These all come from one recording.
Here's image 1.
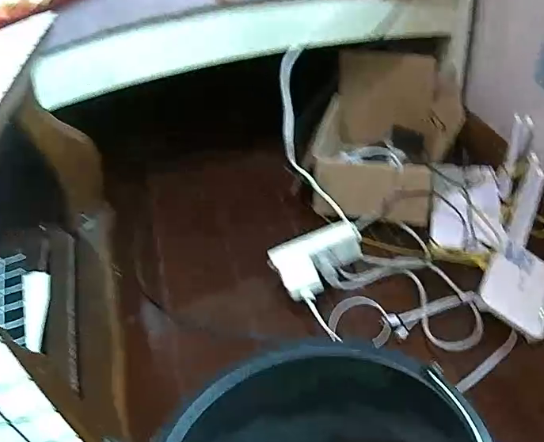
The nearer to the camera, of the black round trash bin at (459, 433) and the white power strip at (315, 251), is the black round trash bin.
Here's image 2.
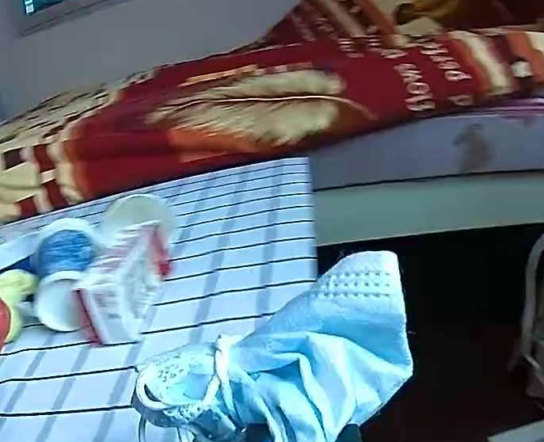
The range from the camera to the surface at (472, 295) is 102.6 centimetres.
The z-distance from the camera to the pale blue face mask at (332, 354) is 11.8 centimetres.
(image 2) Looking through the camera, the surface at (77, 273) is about 35.6 centimetres away.
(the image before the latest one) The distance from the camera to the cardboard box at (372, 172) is 77.4 centimetres.
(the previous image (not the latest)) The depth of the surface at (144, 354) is 66.5 centimetres.
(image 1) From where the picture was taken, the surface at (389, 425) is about 38.1 centimetres away.
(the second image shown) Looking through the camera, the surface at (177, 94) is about 79.8 centimetres away.
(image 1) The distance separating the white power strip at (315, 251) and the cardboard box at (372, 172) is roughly 17.1 centimetres.
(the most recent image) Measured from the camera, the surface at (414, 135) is 69.7 centimetres away.
